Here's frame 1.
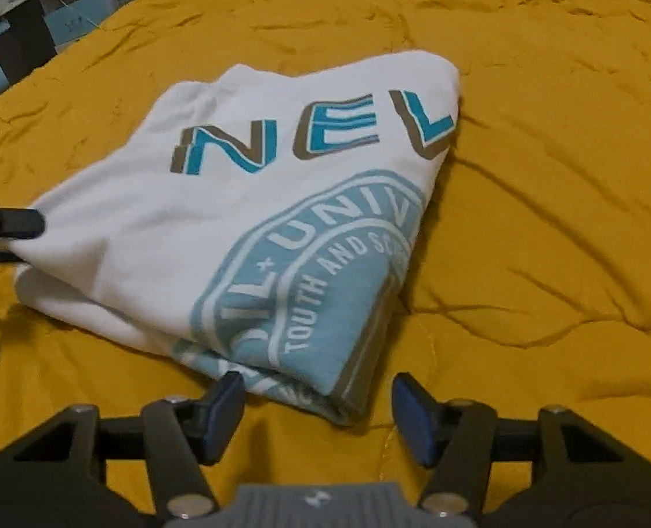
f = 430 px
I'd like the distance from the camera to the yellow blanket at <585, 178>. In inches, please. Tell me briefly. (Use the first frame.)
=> Roughly 10.7 inches from the viewpoint.
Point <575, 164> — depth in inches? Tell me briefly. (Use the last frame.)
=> Depth: 11.0 inches.
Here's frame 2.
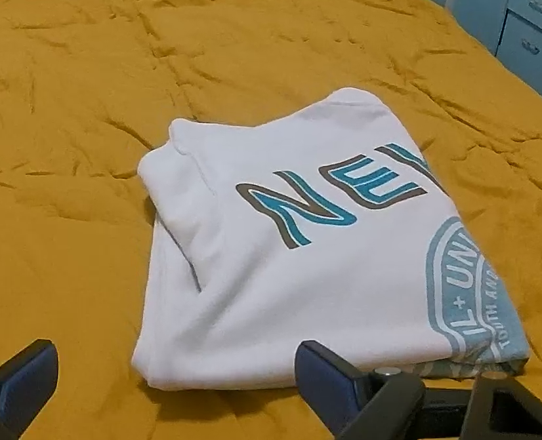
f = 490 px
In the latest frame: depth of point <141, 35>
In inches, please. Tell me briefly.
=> Its depth is about 30.8 inches.
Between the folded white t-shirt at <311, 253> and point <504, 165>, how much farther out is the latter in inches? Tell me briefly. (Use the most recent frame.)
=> About 8.8 inches.
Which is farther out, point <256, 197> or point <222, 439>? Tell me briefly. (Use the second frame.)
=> The farther one is point <256, 197>.
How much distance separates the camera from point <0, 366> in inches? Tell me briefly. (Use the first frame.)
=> Close to 8.6 inches.
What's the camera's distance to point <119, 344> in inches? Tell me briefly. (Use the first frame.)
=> 8.5 inches, roughly.
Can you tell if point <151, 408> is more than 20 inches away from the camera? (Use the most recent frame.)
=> No
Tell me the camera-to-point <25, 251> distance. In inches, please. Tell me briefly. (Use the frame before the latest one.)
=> About 8.1 inches.
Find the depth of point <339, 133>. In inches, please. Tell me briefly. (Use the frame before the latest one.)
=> It's roughly 9.4 inches from the lens.
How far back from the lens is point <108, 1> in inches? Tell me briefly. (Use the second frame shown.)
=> It's roughly 37.8 inches from the lens.
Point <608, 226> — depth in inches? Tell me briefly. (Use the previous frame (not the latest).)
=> 9.1 inches or so.
